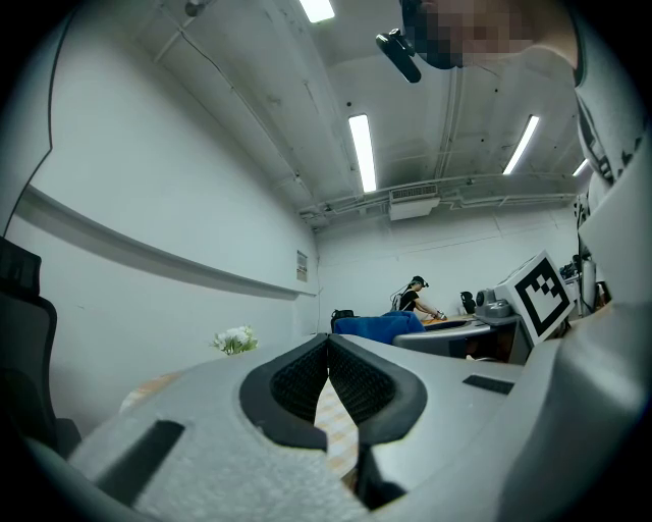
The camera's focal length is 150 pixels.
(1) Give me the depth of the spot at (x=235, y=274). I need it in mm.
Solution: 1389
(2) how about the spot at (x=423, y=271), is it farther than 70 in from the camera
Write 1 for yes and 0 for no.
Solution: 1
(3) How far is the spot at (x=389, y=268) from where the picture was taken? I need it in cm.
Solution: 288.0
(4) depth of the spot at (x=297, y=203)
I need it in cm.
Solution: 274.7
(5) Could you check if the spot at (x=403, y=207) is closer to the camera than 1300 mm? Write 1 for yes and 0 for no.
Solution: 0
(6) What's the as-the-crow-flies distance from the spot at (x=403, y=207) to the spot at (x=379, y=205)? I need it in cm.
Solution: 65.1
